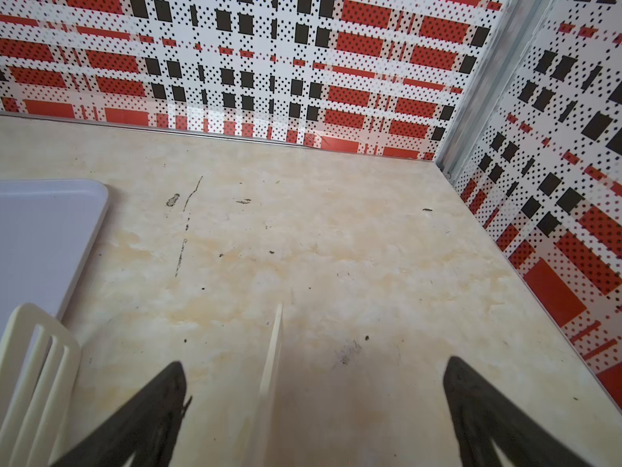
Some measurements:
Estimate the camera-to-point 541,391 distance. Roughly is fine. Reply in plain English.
Approximately 20 centimeters.
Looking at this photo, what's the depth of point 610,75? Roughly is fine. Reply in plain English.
About 26 centimeters from the camera.
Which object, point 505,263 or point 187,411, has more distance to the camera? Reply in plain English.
It's point 505,263.
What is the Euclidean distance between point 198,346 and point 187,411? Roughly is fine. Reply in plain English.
Around 4 centimeters, point to point.
